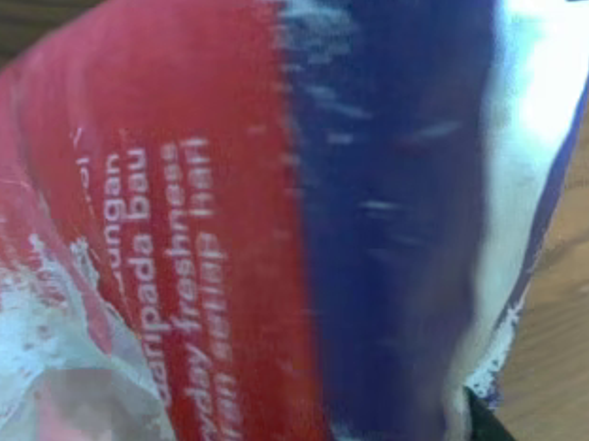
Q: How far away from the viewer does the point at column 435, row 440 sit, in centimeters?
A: It's 6.2 centimeters away.
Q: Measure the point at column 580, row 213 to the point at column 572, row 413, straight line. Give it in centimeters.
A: The distance is about 8.9 centimeters.
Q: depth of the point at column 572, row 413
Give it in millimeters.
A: Approximately 258 millimeters.
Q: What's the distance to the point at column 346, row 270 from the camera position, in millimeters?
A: Close to 57 millimeters.
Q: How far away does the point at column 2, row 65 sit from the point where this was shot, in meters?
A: The depth is 0.155 meters.
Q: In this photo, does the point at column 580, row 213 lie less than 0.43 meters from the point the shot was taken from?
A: yes
